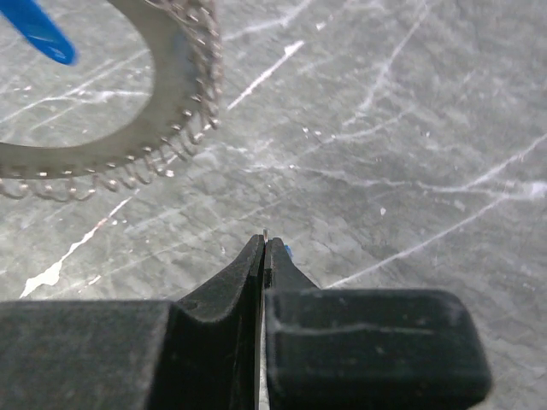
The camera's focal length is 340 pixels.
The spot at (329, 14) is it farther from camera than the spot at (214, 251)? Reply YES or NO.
YES
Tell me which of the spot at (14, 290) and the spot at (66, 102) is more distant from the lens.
The spot at (66, 102) sits farther back.
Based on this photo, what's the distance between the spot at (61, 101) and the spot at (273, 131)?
Close to 0.225 metres.
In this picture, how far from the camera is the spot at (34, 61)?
Roughly 0.364 metres.
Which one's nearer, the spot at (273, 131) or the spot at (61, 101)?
The spot at (273, 131), I think.
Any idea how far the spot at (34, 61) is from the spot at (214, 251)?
It comes to 0.309 metres.
